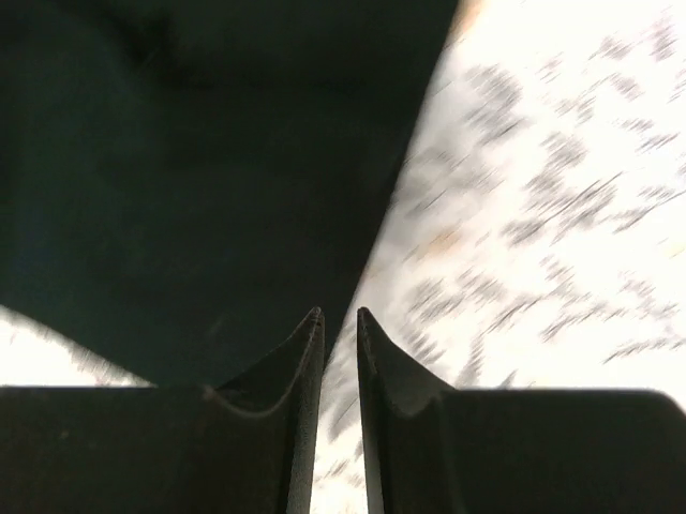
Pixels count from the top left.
measured depth of the point at (230, 176)	0.207 metres.
range to the point at (211, 229)	0.213 metres.
the point at (420, 251) z-depth	0.207 metres.
depth reading for the point at (461, 343)	0.217 metres.
distance camera to the point at (406, 123)	0.189 metres.
sensor-to-point at (347, 90) distance	0.191 metres.
